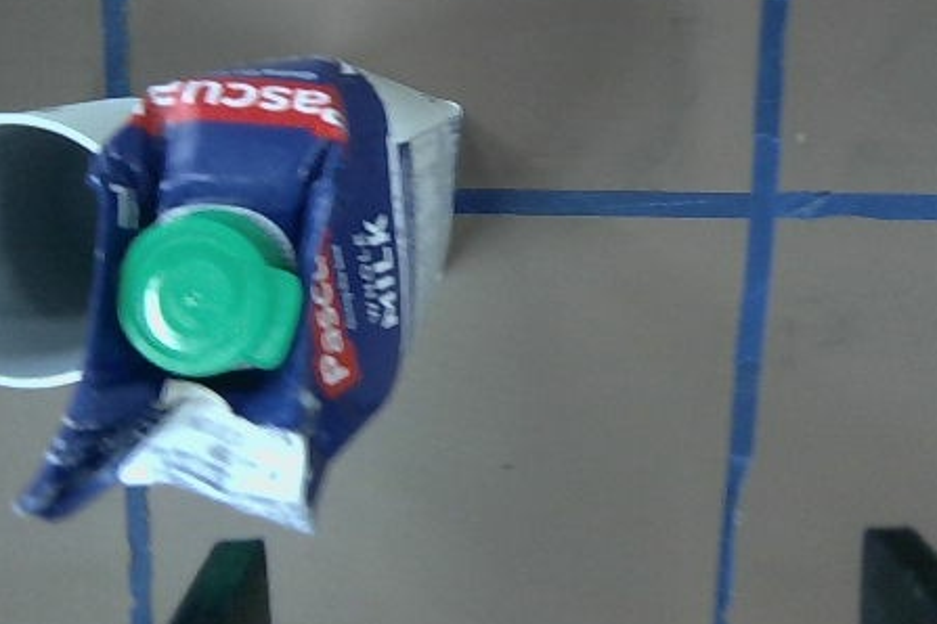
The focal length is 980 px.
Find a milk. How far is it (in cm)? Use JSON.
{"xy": [252, 287], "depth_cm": 17.8}
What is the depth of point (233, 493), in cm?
17.6
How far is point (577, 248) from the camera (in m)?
0.374
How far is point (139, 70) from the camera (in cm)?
36.7
